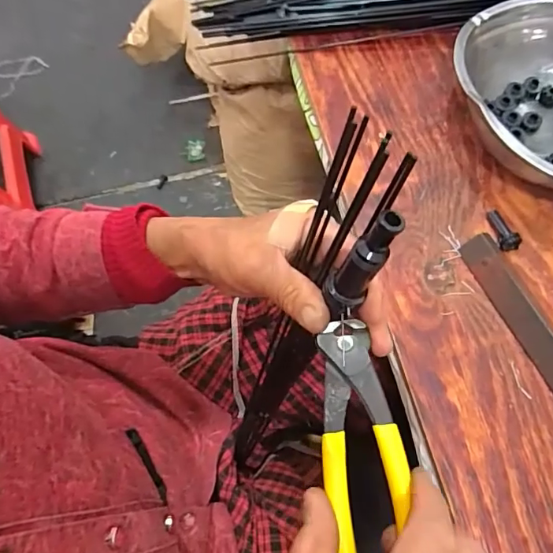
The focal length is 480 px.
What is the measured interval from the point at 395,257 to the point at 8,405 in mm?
314

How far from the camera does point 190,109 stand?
150.3 centimetres

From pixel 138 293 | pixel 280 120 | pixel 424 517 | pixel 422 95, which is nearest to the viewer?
pixel 424 517

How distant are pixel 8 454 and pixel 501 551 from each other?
329 mm

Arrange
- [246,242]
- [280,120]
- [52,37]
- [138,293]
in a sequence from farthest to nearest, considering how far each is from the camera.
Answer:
[52,37] > [280,120] > [138,293] > [246,242]

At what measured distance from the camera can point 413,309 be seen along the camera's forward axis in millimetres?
400

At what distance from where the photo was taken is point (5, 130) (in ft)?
4.43

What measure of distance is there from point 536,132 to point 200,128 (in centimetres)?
118.7

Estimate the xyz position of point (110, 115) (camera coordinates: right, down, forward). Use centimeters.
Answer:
(-51.5, -50.3, 156.8)

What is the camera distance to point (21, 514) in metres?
0.22

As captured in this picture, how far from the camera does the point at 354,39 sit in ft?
1.69

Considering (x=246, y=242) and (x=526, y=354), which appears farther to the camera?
(x=526, y=354)

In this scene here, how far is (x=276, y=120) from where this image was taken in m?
0.99

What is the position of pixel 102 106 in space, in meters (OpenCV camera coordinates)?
(-0.540, -0.530, 1.570)

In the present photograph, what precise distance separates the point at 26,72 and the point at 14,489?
67.06 inches

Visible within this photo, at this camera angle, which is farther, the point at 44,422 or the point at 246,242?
the point at 246,242

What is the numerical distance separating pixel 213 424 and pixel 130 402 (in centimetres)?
10.5

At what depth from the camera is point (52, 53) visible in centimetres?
161.6

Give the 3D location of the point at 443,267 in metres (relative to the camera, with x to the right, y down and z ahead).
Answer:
(0.150, -0.007, 0.415)

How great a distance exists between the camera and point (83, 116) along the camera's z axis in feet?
5.17

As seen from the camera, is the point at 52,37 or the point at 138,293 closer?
the point at 138,293

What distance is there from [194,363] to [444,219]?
287 millimetres

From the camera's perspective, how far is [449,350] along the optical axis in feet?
1.27
